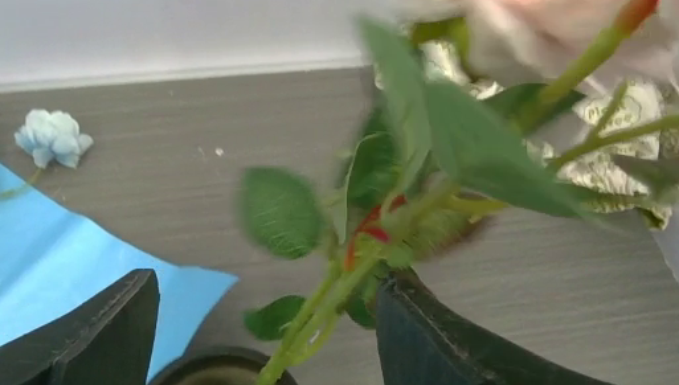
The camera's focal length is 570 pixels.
Between point (125, 348) and point (328, 162), the lens is nearest to point (125, 348).
The distance separating point (481, 379) and point (60, 249) is roughly 0.468 m.
Point (596, 302) is more remote from the camera than point (481, 379) by 0.436 m.
